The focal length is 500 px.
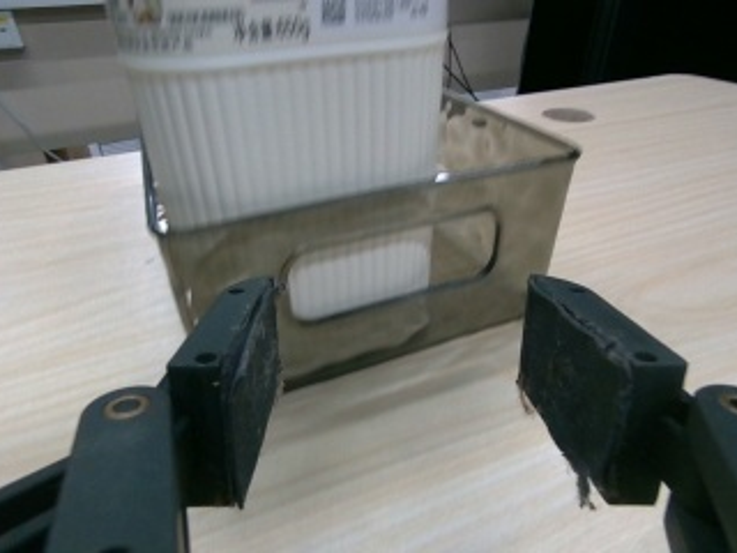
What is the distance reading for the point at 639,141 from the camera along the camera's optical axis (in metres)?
0.47

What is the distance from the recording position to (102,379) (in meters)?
0.20

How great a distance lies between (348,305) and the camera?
0.19 meters

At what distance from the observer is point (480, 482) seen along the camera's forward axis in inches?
6.50

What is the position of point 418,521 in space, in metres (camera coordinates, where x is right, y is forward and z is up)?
(0.015, 0.153, -0.076)

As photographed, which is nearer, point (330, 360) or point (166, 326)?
point (330, 360)

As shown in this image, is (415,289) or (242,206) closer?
(242,206)

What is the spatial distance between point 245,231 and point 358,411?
3.21 inches

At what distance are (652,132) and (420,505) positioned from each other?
47.8 cm

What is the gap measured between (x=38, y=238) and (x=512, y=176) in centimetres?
28.0

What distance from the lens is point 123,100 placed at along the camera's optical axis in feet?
4.47

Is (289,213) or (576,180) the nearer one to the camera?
(289,213)

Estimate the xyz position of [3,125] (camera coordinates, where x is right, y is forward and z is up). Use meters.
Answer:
(-0.953, 1.280, 0.393)

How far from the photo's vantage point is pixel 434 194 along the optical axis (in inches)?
6.90

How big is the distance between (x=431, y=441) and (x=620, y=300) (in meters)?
0.14

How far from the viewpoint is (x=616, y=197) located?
0.36m

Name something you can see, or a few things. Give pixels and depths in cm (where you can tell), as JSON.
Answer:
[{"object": "box", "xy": [381, 286], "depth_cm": 19.0}, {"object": "ribbed white bottle", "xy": [289, 127]}]

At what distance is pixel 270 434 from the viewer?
18.0 centimetres
